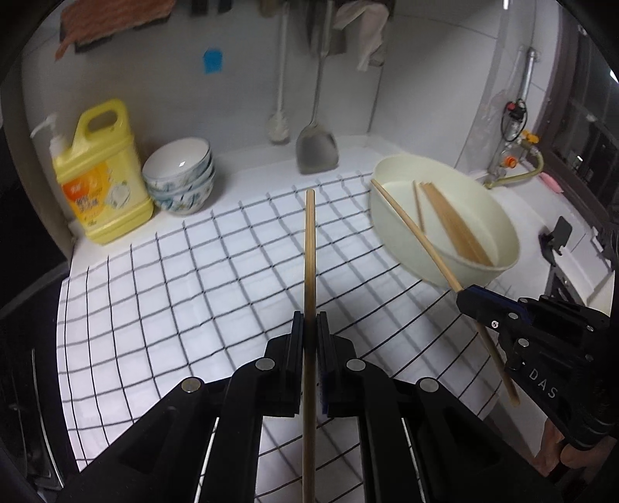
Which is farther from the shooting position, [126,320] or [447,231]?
[447,231]

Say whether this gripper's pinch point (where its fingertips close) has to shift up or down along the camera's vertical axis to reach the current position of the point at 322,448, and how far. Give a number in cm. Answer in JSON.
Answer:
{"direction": "down", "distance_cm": 14.5}

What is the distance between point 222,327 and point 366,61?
51.2 centimetres

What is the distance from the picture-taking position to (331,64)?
371 mm

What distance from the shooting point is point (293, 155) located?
49.3 cm

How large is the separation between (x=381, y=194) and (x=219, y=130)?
12.32 inches

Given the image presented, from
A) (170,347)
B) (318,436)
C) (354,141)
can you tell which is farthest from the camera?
(354,141)

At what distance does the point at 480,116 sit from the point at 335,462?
60.6 centimetres

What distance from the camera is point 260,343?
238mm

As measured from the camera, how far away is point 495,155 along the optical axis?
0.513 metres

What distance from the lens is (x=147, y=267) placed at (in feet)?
0.903

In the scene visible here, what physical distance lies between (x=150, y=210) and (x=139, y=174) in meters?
0.072

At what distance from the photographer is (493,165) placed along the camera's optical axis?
1.744ft

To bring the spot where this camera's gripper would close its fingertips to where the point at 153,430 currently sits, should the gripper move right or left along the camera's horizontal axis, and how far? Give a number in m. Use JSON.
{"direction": "left", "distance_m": 0.043}

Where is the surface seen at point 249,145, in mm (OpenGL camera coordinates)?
(-121, 230, -432)

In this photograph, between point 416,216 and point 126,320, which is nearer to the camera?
point 126,320

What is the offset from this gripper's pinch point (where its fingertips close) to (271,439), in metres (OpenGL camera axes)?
(-0.035, -0.135, -0.043)

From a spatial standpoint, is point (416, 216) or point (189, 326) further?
point (416, 216)

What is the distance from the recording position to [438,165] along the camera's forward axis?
1.366ft

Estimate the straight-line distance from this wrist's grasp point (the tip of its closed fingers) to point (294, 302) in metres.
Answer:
0.147

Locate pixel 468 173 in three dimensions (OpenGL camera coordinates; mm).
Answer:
(410, 220, -482)

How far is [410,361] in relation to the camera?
23.7cm

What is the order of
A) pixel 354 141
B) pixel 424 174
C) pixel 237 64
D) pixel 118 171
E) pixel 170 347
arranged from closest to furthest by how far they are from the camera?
pixel 170 347 < pixel 118 171 < pixel 237 64 < pixel 424 174 < pixel 354 141

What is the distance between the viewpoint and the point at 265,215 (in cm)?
35.7

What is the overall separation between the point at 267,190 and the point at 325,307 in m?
0.249

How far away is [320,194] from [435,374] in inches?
12.88

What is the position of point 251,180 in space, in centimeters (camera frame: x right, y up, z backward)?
(-11.2, 15.2, -43.4)
